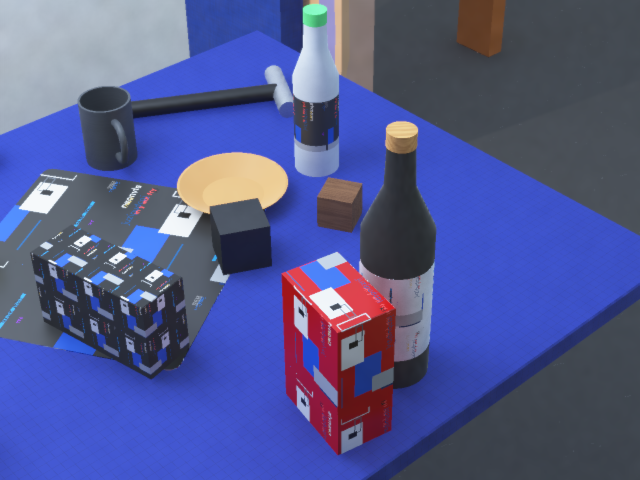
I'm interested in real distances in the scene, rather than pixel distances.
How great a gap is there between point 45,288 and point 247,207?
26.2 cm

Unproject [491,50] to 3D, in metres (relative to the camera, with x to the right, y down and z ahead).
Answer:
(0.498, -0.550, 3.418)

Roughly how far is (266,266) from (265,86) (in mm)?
395

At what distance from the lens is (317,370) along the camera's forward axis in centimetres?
115.3

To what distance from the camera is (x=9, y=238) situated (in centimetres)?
147.3

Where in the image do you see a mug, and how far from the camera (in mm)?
(107, 128), 1554 mm

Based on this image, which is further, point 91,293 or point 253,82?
point 253,82

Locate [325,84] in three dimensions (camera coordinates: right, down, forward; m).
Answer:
(0.007, -0.198, 1.496)

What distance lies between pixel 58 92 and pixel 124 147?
493mm

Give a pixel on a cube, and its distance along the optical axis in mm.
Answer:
(241, 236), 1384 mm

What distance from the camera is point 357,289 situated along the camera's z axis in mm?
1130

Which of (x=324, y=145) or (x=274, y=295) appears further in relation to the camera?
(x=324, y=145)

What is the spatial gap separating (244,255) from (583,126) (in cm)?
192.2

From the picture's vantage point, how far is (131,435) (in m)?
1.207

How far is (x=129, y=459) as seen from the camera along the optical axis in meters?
1.181

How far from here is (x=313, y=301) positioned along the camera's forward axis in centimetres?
111.6

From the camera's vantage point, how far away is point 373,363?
1133 mm

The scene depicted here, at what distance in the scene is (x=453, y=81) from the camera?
3321 mm

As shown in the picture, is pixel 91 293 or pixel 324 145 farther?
pixel 324 145
